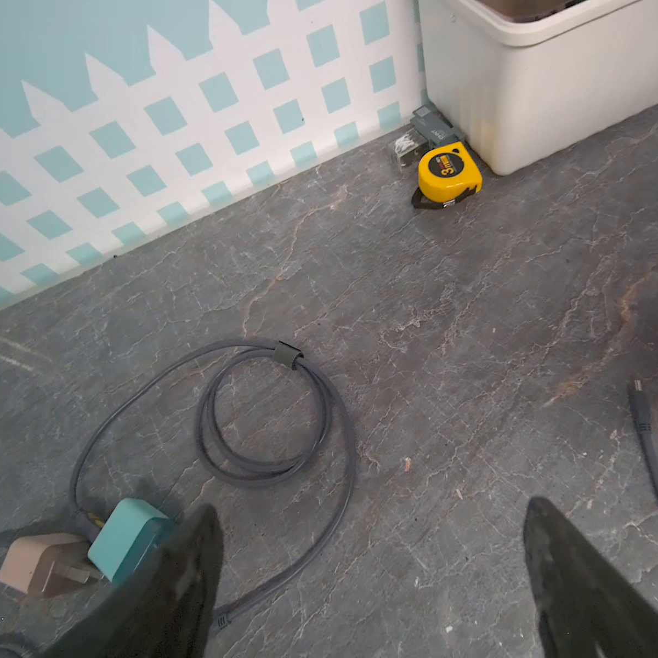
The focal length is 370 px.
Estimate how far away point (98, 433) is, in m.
0.33
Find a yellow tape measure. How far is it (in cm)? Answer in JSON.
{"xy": [448, 172], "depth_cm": 35.6}
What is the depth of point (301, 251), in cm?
38.0
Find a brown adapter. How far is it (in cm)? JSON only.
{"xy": [46, 567], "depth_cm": 24.5}
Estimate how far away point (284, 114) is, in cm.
42.7
